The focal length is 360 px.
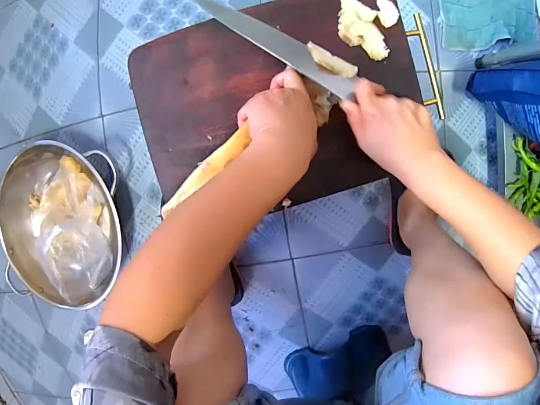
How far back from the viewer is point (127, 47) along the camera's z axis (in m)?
0.56

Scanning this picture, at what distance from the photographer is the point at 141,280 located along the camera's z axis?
0.23m

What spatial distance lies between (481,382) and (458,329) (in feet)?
0.19

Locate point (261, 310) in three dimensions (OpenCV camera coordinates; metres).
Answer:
(-0.022, 0.205, 0.666)

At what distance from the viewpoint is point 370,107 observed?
0.36m

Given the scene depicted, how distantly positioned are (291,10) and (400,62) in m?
0.15

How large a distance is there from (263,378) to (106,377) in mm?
574

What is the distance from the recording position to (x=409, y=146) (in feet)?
1.14

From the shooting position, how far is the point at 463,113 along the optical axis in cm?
57.8

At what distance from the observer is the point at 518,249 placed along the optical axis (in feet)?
0.86

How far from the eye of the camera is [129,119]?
0.59 metres

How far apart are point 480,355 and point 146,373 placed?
0.23 meters

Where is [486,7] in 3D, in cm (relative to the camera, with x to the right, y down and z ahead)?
(39.6, -39.2, 52.5)

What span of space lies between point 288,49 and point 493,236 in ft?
1.01

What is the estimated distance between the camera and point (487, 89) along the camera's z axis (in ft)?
1.45

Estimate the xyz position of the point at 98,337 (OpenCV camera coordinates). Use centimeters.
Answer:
(-12.6, 9.1, 21.8)

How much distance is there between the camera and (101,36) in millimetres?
559
